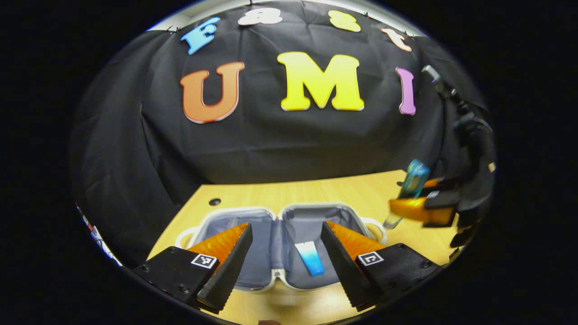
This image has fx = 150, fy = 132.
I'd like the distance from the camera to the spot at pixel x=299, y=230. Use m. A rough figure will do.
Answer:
0.35 m
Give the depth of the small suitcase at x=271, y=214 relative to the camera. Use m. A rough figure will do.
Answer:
0.35 m
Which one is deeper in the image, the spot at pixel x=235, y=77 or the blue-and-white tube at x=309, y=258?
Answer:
The spot at pixel x=235, y=77
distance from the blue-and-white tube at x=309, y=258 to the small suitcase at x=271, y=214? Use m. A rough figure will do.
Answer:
0.16 m
